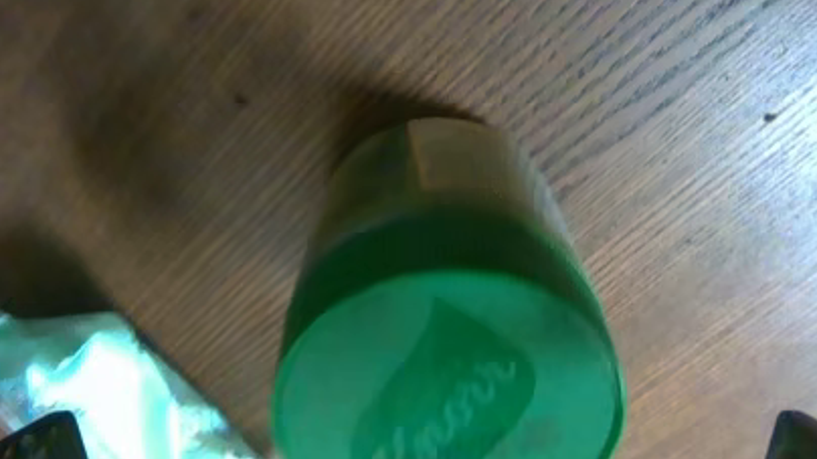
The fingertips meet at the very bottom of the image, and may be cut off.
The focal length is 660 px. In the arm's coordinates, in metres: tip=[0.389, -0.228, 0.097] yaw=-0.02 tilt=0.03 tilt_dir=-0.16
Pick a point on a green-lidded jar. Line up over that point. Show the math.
Green-lidded jar: pixel (447, 411)
Going straight down, the gripper lands at: (427, 350)
Gap right in the image ≈ 0.003 m
Gap up in the image ≈ -0.014 m
Image right, in the arm's axes = (cos(yaw), sin(yaw)) = (cos(-0.02), sin(-0.02)) = (1.000, -0.020)
Image up, in the arm's axes = (-sin(yaw), cos(yaw)) = (0.020, 1.000)
Move = gap right × image right + gap up × image up = 0.003 × (1.000, -0.020) + (-0.014) × (0.020, 1.000) = (0.003, -0.014) m
Target = tip + move = (0.389, -0.228) + (0.003, -0.014) = (0.392, -0.242) m
Length of the move = √(0.003² + (-0.014)²) = 0.014 m
Already lined up (within 0.02 m)? 0.014 < 0.02, so yes
